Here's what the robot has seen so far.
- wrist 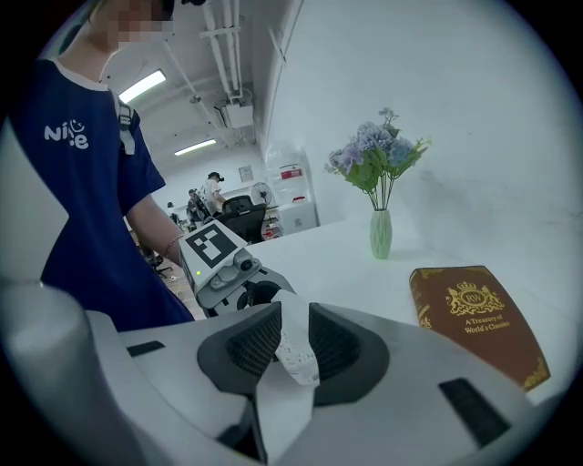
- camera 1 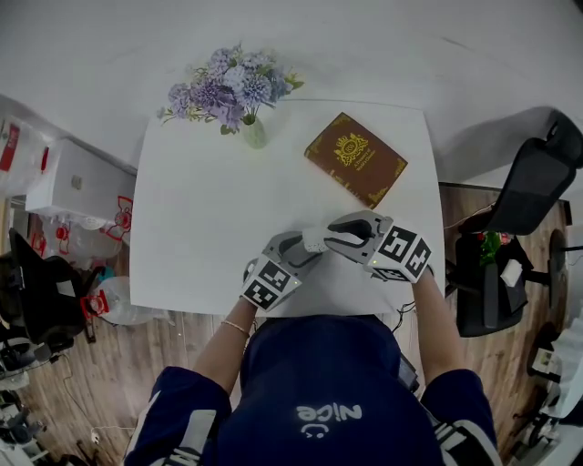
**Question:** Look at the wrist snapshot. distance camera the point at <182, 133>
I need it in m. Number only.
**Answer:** 2.52

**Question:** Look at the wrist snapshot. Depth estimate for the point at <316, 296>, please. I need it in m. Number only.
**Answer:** 0.27

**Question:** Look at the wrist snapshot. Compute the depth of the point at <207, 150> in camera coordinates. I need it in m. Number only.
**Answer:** 3.75

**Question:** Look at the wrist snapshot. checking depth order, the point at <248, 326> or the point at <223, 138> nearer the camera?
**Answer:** point at <248, 326>

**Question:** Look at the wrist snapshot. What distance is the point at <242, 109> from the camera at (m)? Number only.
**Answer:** 2.23

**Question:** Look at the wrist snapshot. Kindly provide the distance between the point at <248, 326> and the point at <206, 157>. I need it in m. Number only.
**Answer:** 5.39

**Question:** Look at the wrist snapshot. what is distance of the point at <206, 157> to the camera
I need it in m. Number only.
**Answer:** 3.79

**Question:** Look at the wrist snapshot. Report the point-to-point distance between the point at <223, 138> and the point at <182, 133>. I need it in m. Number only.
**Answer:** 1.16

